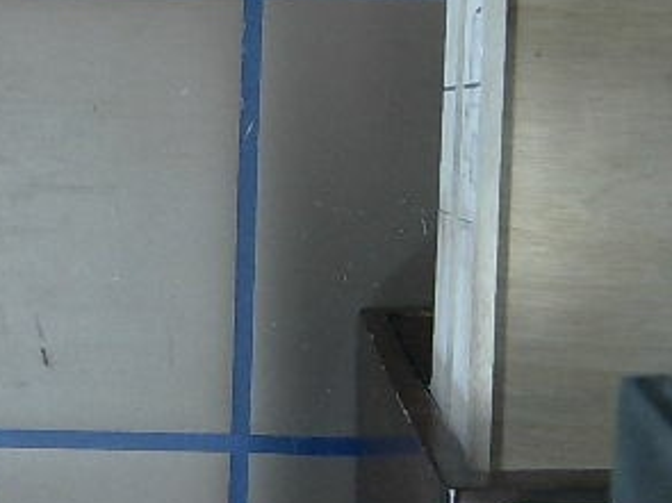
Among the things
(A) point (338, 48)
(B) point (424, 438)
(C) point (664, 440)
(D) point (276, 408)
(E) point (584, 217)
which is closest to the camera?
(C) point (664, 440)

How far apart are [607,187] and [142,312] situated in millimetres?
241

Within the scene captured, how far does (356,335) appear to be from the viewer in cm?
55.6

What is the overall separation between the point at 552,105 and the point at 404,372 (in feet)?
0.41

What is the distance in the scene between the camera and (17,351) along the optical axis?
0.54m

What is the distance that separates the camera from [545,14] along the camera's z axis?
1.376 ft

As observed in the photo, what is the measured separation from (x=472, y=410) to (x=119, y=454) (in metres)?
0.24

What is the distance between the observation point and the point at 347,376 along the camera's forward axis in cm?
56.1

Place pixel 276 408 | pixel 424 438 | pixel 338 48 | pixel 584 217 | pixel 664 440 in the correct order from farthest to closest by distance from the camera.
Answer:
pixel 276 408 > pixel 338 48 > pixel 584 217 > pixel 424 438 > pixel 664 440

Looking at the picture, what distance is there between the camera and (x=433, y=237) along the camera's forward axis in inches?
21.65

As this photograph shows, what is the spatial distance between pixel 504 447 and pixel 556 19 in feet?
0.55

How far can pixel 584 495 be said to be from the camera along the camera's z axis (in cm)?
35.4

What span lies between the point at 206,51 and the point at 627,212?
0.21 meters

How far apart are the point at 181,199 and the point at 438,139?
133mm

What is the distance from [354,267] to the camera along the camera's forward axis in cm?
55.0

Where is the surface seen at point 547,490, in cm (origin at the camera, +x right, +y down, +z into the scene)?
(6.6, 7.4, 35.5)

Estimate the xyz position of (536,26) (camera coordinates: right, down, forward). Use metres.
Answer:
(0.078, -0.088, 0.420)

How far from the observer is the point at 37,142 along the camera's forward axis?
52.0 cm

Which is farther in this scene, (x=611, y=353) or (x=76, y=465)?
(x=76, y=465)

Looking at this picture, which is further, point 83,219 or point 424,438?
point 83,219

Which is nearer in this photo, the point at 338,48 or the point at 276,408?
the point at 338,48

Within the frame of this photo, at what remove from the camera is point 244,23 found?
51.8 cm

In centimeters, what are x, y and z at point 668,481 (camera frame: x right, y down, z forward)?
(3.9, 2.7, 13.3)
